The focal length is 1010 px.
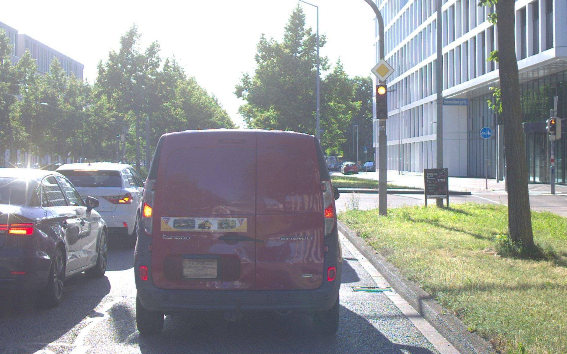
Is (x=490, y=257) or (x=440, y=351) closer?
(x=440, y=351)

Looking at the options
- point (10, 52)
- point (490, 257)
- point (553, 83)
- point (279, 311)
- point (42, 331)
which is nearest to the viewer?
point (279, 311)

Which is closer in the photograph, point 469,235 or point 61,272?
point 61,272

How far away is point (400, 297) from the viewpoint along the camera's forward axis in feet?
38.3

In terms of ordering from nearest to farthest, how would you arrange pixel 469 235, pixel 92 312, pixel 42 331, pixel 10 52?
pixel 42 331 → pixel 92 312 → pixel 469 235 → pixel 10 52

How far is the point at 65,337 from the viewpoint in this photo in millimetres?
8632

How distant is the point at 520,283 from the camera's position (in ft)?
37.5

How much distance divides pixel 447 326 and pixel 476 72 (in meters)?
66.5

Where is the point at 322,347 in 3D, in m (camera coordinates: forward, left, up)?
(8.40, -0.34, -1.43)

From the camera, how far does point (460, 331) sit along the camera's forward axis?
28.1ft

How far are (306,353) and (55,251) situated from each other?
3.19 meters

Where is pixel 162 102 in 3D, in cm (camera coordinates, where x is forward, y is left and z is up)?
(6939, 814, 482)

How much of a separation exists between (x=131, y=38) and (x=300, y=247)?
6326cm

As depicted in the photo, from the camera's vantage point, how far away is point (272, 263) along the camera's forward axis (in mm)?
8208

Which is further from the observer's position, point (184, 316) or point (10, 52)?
point (10, 52)

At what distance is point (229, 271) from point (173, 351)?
77 cm

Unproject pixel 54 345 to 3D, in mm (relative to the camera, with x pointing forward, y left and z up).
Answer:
(8367, 1881, -1417)

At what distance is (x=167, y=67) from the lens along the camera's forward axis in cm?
6882

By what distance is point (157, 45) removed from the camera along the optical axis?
2740 inches

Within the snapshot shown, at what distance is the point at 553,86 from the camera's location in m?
60.1

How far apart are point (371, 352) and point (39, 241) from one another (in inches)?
138

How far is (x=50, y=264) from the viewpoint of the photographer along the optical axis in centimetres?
983

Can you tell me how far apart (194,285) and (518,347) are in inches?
102
